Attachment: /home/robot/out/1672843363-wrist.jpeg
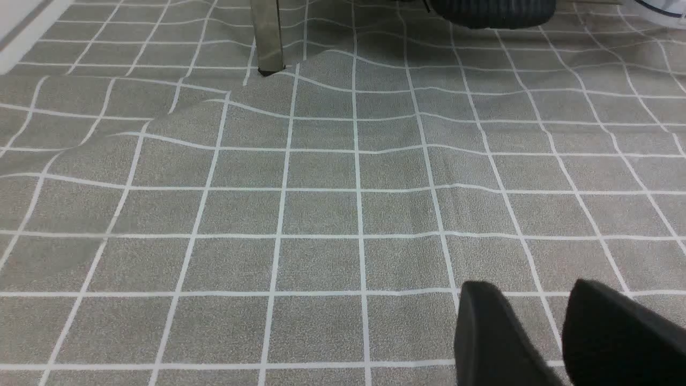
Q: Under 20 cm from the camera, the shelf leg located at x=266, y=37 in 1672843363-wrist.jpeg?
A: No
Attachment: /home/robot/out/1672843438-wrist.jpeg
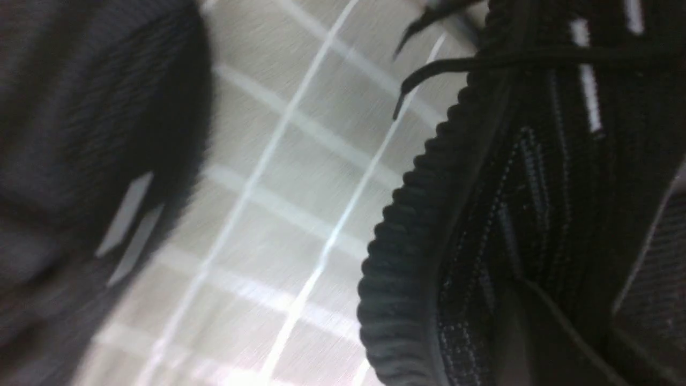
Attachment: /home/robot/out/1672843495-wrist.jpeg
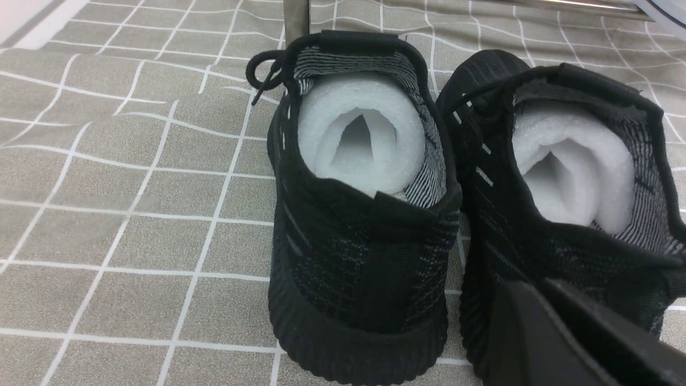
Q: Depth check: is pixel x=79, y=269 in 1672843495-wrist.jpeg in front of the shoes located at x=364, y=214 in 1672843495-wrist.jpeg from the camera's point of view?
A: No
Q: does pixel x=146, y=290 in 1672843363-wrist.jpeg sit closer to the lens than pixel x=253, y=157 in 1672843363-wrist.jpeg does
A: Yes
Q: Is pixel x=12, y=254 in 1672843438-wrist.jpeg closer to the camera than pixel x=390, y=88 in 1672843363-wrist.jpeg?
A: Yes
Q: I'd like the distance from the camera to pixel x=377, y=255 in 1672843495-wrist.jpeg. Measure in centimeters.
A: 18
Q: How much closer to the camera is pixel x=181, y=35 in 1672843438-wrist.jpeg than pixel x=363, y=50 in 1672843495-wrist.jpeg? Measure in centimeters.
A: 5
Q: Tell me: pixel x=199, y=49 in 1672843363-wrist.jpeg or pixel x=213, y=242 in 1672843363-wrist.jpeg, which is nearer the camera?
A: pixel x=213, y=242 in 1672843363-wrist.jpeg
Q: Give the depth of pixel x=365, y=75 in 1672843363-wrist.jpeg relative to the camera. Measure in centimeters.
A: 41
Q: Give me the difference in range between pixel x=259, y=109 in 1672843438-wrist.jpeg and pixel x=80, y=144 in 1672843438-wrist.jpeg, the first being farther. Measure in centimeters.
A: 3
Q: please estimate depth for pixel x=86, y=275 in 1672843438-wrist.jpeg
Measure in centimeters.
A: 18
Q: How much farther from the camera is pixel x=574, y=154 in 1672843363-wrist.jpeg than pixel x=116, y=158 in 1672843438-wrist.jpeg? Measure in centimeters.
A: 16
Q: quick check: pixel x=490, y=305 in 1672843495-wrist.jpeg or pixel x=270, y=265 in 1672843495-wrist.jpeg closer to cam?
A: pixel x=490, y=305 in 1672843495-wrist.jpeg
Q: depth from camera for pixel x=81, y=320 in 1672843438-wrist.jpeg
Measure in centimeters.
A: 18
